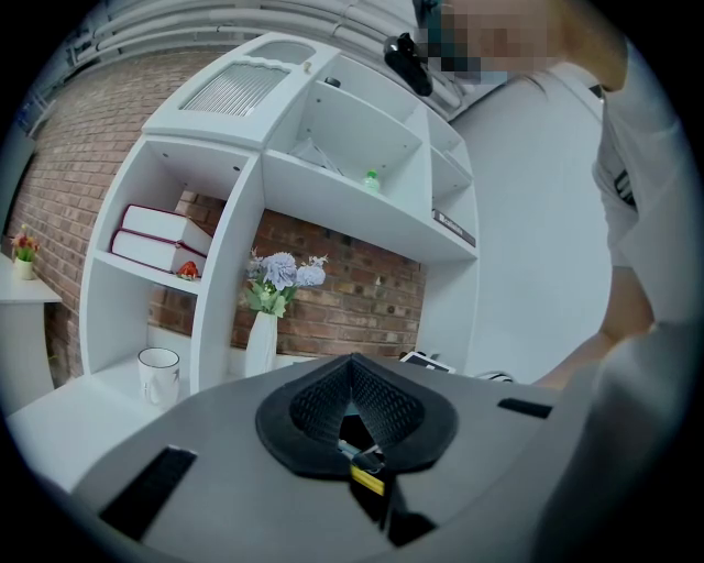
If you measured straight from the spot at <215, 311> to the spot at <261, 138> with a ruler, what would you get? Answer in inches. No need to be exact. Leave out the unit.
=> 12
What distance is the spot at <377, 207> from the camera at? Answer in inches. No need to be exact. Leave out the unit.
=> 14
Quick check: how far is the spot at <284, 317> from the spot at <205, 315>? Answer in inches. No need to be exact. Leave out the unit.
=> 13
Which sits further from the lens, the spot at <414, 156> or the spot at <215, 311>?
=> spot at <414, 156>
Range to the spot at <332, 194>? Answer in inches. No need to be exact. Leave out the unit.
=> 14
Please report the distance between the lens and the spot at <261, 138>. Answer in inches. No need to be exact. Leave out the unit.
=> 9
